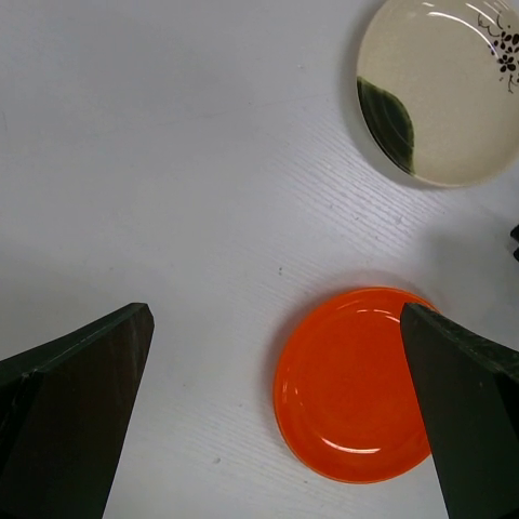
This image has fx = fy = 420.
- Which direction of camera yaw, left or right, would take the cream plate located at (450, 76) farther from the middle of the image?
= left
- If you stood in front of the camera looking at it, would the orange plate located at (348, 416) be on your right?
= no
